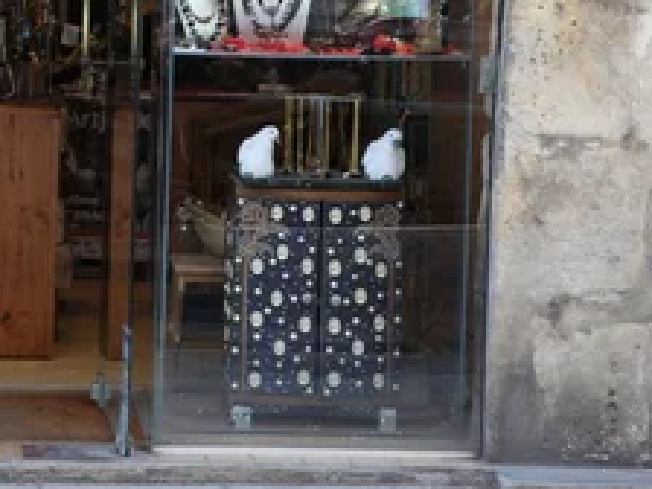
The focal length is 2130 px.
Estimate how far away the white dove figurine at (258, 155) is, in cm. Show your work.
Opposite edges: (264, 125), (264, 179)
Actual span ≈ 16.0 cm
Span in the image = 179 − 125 = 54 px
Depth = focal length × actual span / span in the image = 2130 × 16.0 / 54 = 631.1 cm
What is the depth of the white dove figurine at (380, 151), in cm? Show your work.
Opposite edges: (390, 128), (390, 181)
Actual span ≈ 16.0 cm
Span in the image = 181 − 128 = 53 px
Depth = focal length × actual span / span in the image = 2130 × 16.0 / 53 = 643.0 cm
